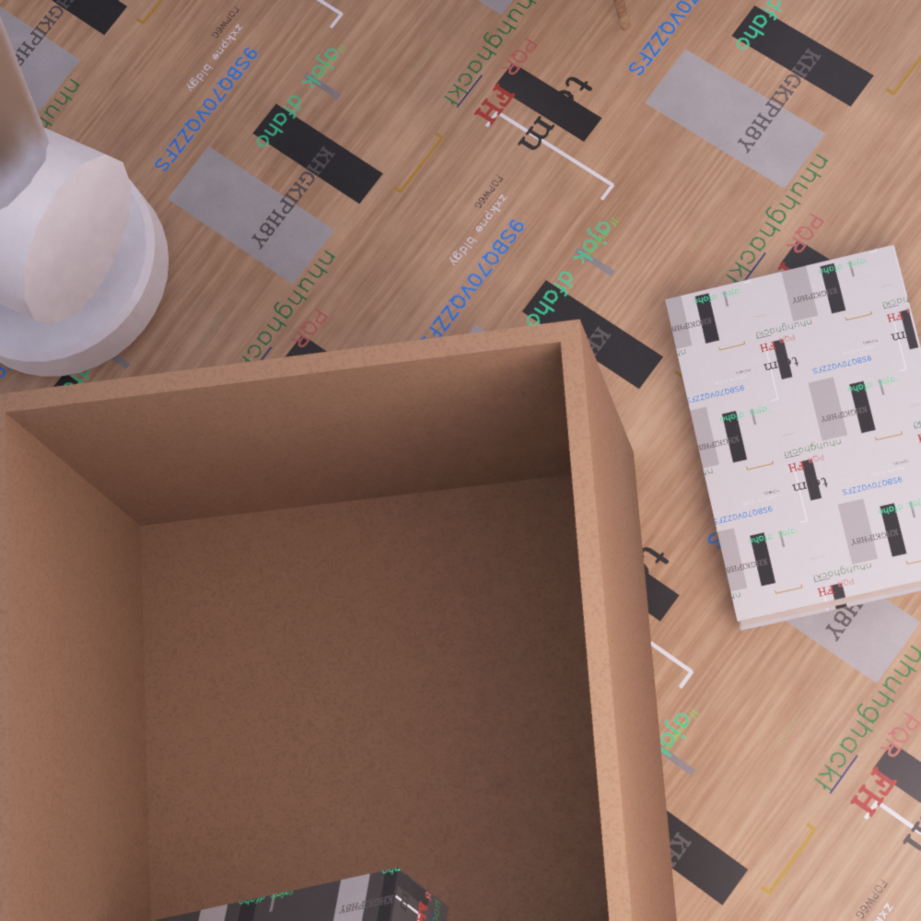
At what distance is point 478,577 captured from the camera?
1.353 meters

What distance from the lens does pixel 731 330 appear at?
134.5cm

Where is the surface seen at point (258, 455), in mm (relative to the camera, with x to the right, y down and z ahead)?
(-108, -3, 1289)

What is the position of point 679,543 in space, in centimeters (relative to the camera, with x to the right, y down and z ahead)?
(12.2, 4.6, 134.0)

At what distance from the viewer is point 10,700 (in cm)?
115.6

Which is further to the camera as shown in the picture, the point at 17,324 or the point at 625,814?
the point at 17,324

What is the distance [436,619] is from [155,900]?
22.0 centimetres

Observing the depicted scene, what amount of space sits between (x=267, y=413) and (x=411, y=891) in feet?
0.835

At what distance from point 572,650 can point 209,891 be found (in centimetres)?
24.1

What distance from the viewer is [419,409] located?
4.047 feet

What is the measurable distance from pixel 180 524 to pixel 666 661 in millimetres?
295

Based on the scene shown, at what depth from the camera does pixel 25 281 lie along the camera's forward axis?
1305 millimetres

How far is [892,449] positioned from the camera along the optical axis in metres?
1.309

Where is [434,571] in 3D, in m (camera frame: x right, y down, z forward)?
(-0.015, 0.063, 1.359)

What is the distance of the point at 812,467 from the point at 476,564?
0.196 metres

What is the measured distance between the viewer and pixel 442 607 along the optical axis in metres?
1.352

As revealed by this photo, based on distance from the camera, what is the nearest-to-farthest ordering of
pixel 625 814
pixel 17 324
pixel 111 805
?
pixel 625 814 → pixel 111 805 → pixel 17 324

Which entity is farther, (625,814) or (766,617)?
(766,617)

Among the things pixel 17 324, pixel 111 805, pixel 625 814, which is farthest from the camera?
pixel 17 324

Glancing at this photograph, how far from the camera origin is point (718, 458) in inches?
52.19

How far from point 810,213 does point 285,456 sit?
1.111ft

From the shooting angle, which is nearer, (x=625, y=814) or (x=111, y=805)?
(x=625, y=814)

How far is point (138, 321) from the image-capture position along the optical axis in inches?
56.05
